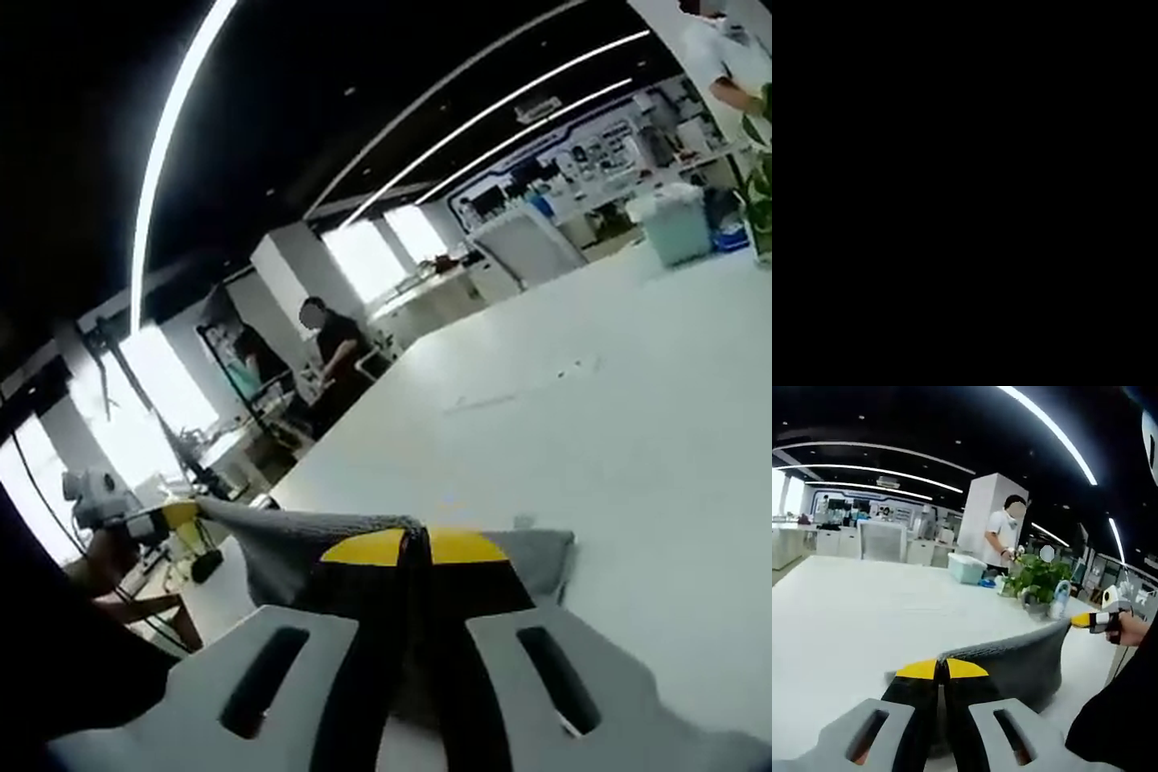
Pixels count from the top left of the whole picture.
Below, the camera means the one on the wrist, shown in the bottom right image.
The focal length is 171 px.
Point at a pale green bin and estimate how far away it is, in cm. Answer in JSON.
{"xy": [967, 568], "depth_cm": 96.5}
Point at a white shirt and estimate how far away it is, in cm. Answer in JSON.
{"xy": [1003, 535], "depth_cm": 173.2}
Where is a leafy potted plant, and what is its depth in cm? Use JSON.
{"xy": [1040, 579], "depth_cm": 77.3}
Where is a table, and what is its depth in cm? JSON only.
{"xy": [850, 619], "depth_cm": 40.2}
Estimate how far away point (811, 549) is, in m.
2.334
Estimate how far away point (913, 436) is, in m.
2.365
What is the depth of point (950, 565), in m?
1.096
